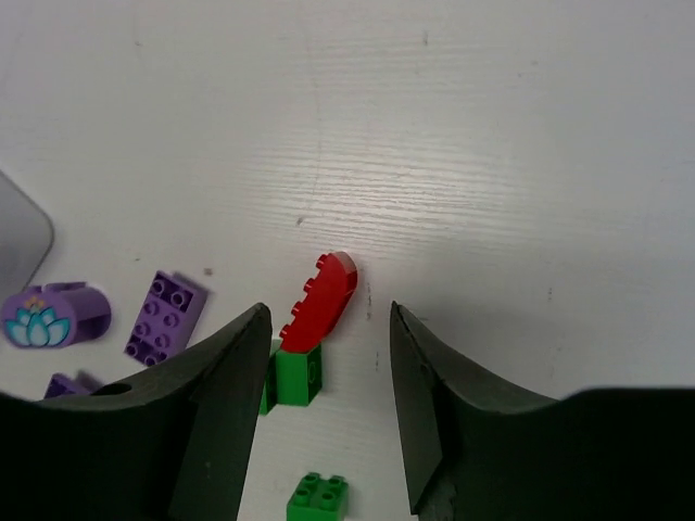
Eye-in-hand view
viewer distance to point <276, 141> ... 27.1 cm
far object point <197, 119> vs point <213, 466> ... point <197, 119>
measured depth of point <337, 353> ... 27.3 cm
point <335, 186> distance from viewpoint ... 26.5 cm
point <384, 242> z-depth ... 26.1 cm
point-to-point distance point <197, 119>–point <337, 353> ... 17.9 cm
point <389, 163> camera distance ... 25.7 cm
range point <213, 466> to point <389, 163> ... 20.4 cm
